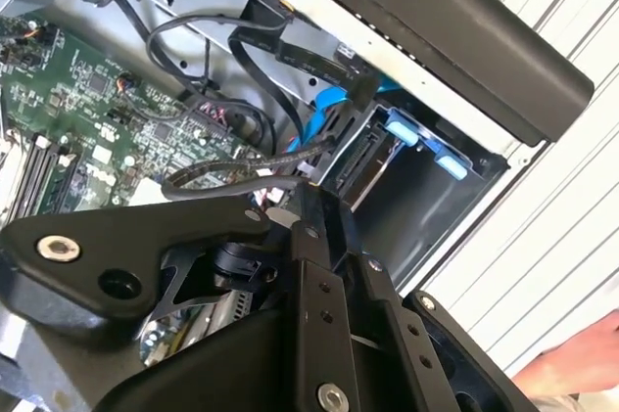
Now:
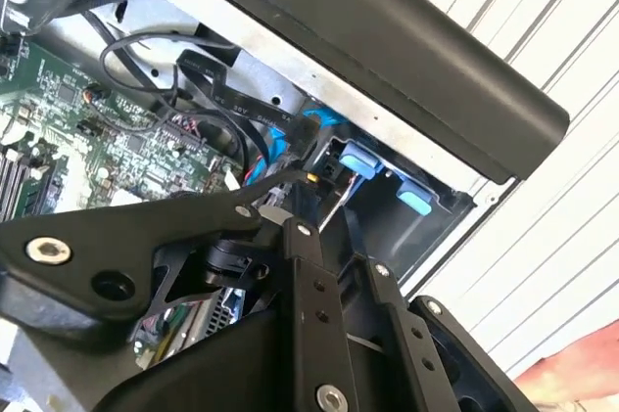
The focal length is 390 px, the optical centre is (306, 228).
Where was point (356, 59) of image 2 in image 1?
[409, 28]
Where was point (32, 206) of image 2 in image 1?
[57, 195]
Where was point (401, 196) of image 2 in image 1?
[439, 160]
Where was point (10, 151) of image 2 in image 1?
[40, 138]
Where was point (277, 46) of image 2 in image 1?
[339, 15]
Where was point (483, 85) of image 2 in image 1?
[519, 54]
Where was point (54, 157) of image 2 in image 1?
[82, 145]
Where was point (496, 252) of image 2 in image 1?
[503, 242]
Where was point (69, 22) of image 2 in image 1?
[106, 13]
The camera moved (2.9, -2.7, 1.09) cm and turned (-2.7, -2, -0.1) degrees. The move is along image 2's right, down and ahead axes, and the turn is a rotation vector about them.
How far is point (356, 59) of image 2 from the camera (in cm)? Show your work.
Same point in image 1: (409, 28)
Lens distortion: small
Corrected for the turn = (409, 28) rotated by (2.7, 2, 0.1) degrees = (427, 2)
Disparity in x = 427 - 356 = 71 px
Pixels from centre = 427 - 306 = 121 px
Depth = (focal length × move right - pixels from centre × move ahead) / disparity = (390 × 2.9 - 121 × 1.09) / 71 = (1131 - 131.89) / 71 = 999.11 / 71 = 14.1 cm
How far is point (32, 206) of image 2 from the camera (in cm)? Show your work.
Same point in image 1: (57, 195)
Lens distortion: small
Corrected for the turn = (57, 195) rotated by (2.7, 2, 0.1) degrees = (75, 177)
Disparity in x = 75 - 32 = 43 px
Pixels from centre = 75 - 306 = -231 px
Depth = (focal length × move right - pixels from centre × move ahead) / disparity = (390 × 2.9 - (-231) × 1.09) / 43 = (1131 - (-251.79)) / 43 = 1382.79 / 43 = 32.2 cm
